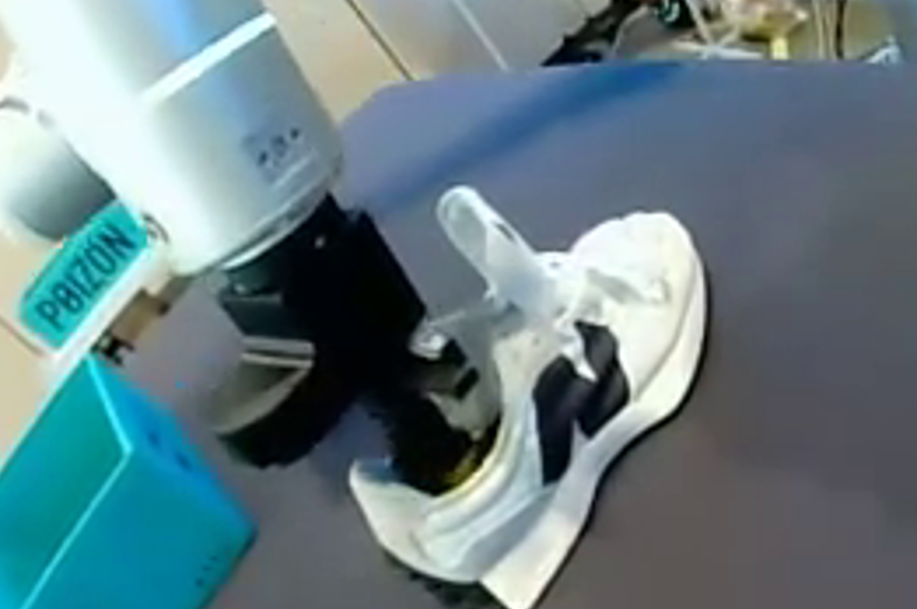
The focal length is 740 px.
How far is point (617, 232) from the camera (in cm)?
46.3
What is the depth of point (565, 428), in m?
0.413
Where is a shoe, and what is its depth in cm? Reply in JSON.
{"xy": [589, 334], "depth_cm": 43.1}
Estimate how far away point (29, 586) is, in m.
0.743
